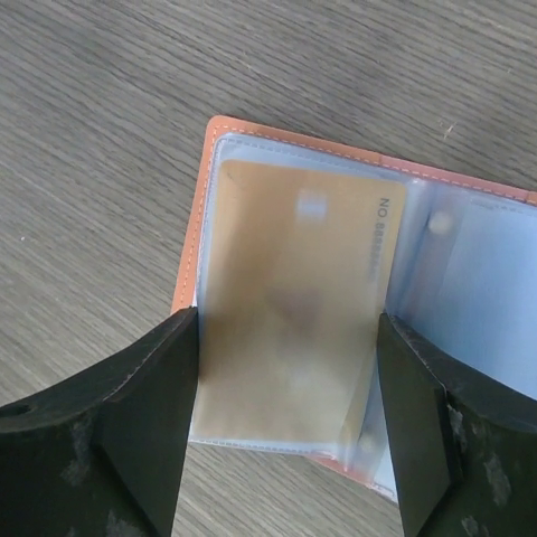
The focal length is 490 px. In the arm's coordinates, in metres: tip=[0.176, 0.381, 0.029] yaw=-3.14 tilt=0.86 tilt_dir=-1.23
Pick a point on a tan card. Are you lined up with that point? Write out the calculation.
Tan card: pixel (300, 297)
Spot straight below the gripper: (285, 324)
Error right in the image ≈ 0.005 m
Error up in the image ≈ 0.009 m
Image right, in the arm's axes = (cos(yaw), sin(yaw)) = (cos(-3.14), sin(-3.14)) = (-1.000, -0.002)
Image up, in the arm's axes = (-sin(yaw), cos(yaw)) = (0.002, -1.000)
Move = error right × image right + error up × image up = 0.005 × (-1.000, -0.002) + 0.009 × (0.002, -1.000) = (-0.005, -0.009) m
Target = tip + move = (0.176, 0.381) + (-0.005, -0.009) = (0.171, 0.372) m
Length of the move = √((-0.005)² + (-0.009)²) = 0.010 m
Lined up (within 0.02 m)? 0.010 < 0.02, so yes
